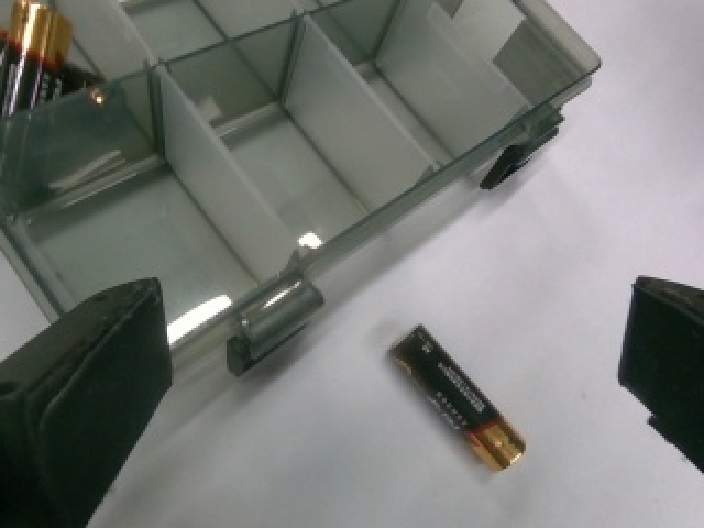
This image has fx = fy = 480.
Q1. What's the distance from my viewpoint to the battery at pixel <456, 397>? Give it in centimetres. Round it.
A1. 14

